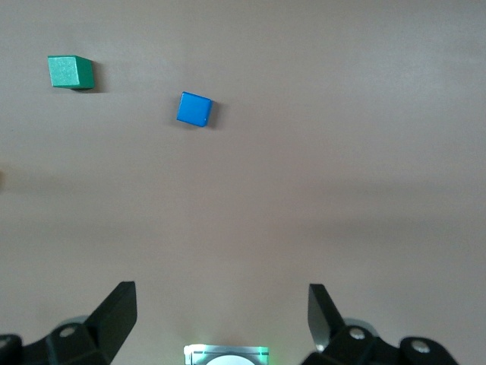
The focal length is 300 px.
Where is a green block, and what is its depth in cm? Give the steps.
Pixel: (71, 71)
Opposite edges: (71, 55), (71, 88)
Size in pixels = 88 - 55 = 33 px
Real size: about 5.3 cm
Depth = focal length * real size / size in pixels = 300 * 5.3 / 33 = 48.2 cm
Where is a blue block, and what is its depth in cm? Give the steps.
Pixel: (194, 106)
Opposite edges: (179, 105), (209, 113)
Size in pixels = sqrt((209 - 179)^2 + (113 - 105)^2) = 31 px
Real size: about 5.3 cm
Depth = focal length * real size / size in pixels = 300 * 5.3 / 31 = 51.3 cm
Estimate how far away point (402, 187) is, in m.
0.59
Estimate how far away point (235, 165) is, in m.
0.58
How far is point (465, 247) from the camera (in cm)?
61.8
